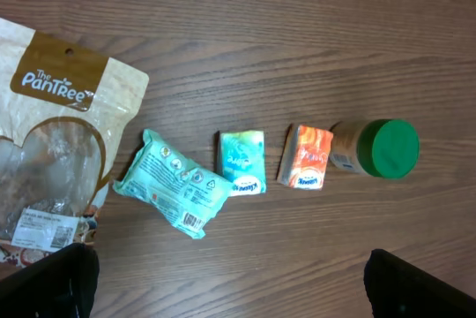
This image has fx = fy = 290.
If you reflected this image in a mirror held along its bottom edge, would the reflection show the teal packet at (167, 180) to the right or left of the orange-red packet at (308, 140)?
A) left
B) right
A
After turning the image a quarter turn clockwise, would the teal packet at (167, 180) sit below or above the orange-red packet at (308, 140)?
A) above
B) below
A
